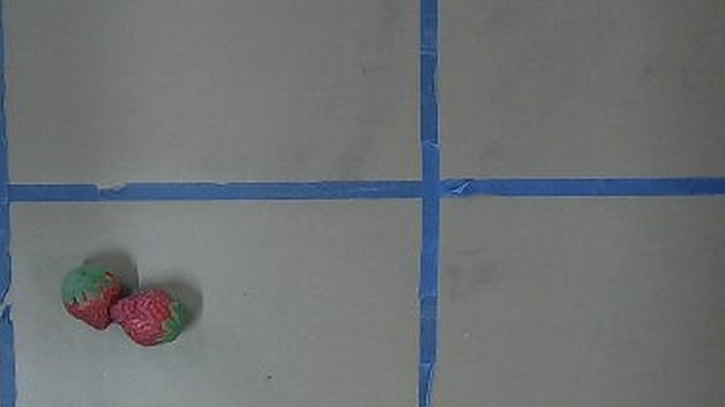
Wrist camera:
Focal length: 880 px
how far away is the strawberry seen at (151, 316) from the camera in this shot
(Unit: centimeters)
47.6
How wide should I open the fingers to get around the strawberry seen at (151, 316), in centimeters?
3.0
